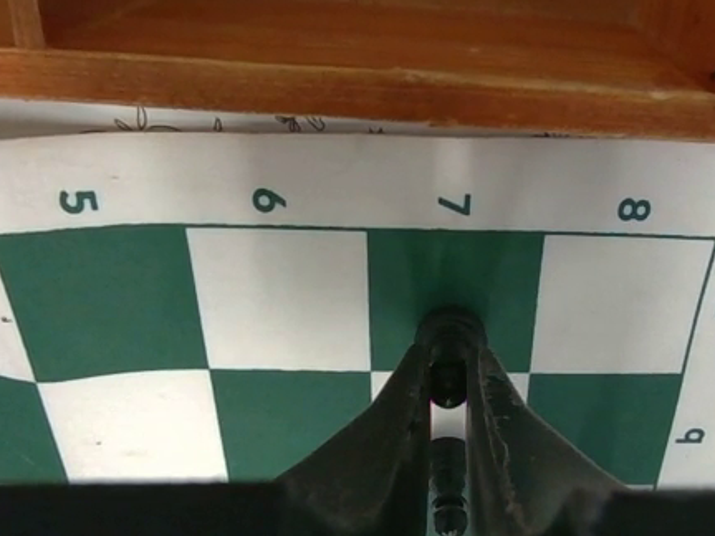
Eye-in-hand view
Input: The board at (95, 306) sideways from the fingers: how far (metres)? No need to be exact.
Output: Left by 0.08 m.
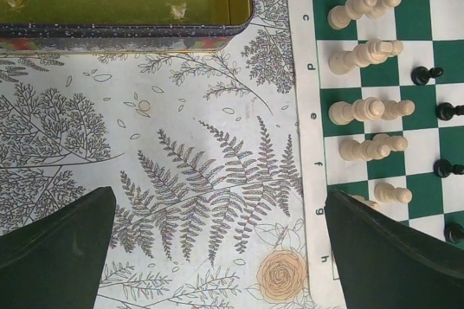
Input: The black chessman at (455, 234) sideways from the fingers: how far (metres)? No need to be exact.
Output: Right by 0.20 m.
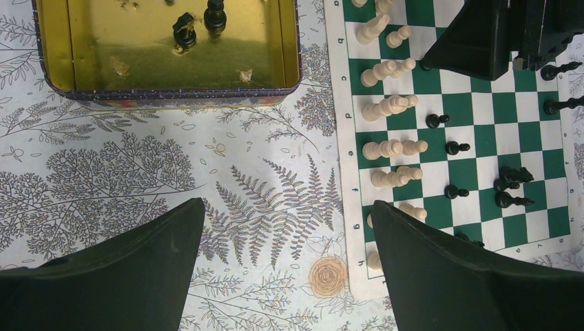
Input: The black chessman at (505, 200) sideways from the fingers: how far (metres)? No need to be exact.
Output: Right by 0.25 m.
